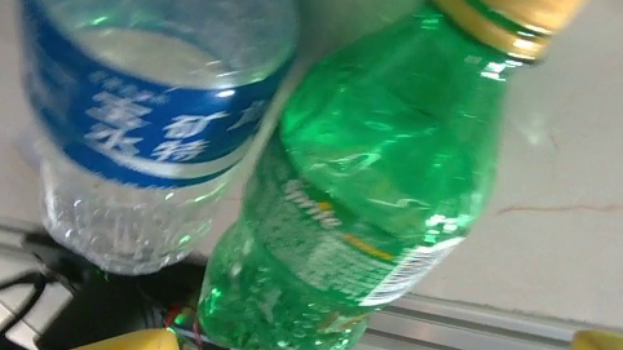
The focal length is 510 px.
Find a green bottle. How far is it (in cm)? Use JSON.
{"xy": [371, 187], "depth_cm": 11.5}
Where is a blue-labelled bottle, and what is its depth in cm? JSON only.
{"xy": [151, 97], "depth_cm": 10.5}
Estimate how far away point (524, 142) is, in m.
0.15
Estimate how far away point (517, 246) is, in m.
0.19
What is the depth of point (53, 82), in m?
0.11
